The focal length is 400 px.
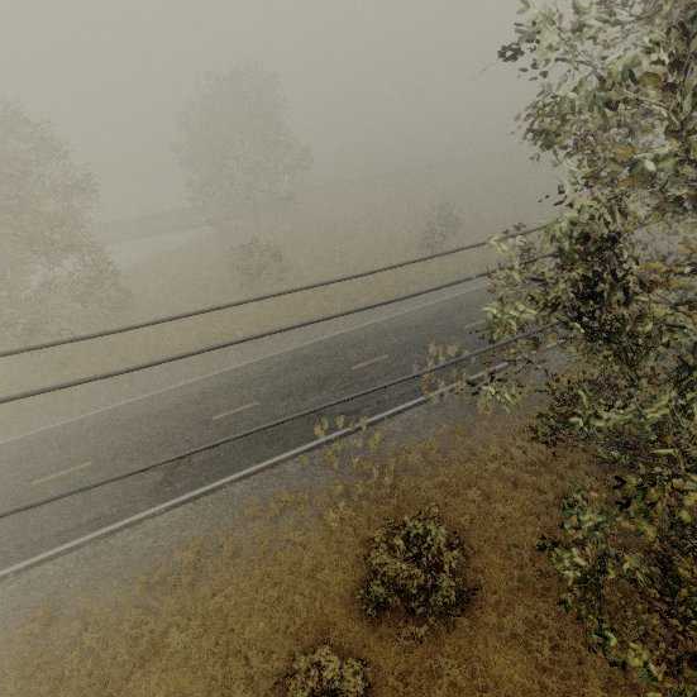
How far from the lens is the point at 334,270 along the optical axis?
32.3m

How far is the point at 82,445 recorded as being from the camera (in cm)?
1869

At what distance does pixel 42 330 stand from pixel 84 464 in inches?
362

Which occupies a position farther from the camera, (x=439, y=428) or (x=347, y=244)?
(x=347, y=244)

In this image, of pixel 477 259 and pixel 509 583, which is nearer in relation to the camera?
pixel 509 583

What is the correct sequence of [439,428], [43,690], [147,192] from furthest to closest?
[147,192]
[439,428]
[43,690]

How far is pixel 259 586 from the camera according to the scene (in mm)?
13572

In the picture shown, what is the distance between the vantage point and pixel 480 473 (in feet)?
53.4

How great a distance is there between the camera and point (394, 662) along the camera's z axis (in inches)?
461

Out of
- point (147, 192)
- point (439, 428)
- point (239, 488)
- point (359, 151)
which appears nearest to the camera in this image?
point (239, 488)

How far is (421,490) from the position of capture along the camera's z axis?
16.0 m

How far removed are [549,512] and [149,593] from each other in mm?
14064

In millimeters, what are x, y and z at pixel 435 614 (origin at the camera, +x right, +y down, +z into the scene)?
(2599, 7841, 12284)

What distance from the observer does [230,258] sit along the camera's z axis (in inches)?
1252

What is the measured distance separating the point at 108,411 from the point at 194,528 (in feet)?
29.0

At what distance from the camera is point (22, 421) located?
20.7 meters

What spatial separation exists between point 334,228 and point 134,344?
21.2 m

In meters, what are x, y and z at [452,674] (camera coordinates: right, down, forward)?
(2.82, 8.82, 11.29)

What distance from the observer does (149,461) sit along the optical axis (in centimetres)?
1770

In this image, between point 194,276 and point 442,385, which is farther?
point 194,276

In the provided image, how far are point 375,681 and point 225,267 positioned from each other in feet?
95.6
